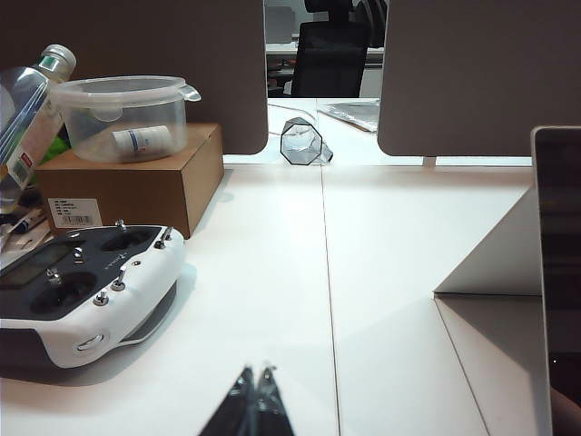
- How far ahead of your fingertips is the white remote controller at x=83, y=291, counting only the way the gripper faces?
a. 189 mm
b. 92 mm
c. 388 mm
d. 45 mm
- a. 189 mm
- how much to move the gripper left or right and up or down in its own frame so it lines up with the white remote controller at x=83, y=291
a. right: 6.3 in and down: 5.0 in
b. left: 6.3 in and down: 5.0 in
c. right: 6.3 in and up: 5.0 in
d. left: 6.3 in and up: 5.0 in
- b. left: 6.3 in and down: 5.0 in
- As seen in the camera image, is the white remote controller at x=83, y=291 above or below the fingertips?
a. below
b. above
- b. above
